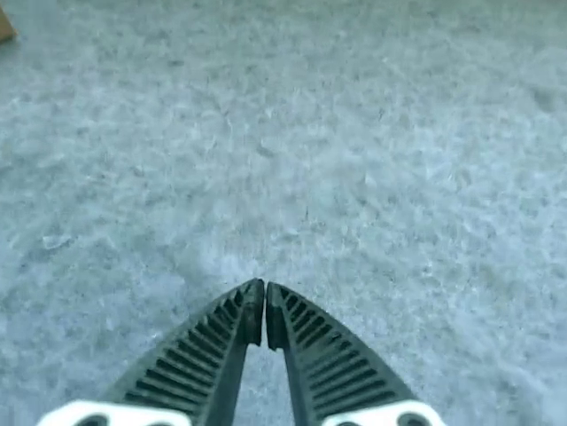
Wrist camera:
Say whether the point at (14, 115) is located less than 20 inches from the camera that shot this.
Yes.
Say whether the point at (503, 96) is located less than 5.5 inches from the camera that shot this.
No.
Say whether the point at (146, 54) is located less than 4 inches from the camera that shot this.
No.
